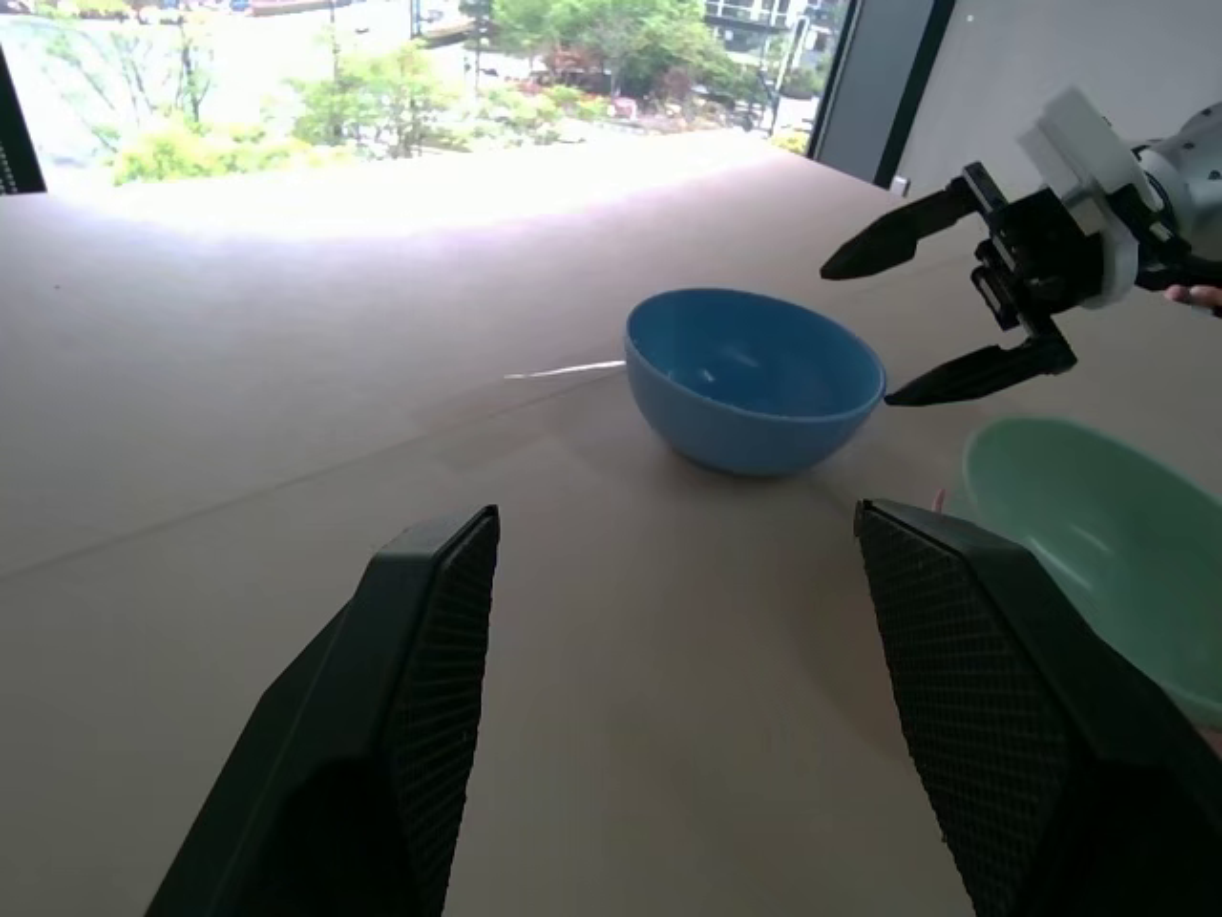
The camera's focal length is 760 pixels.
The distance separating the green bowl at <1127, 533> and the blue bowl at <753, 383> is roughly 185 mm.
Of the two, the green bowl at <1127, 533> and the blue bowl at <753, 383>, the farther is the blue bowl.
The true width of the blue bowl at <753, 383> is 107 mm.
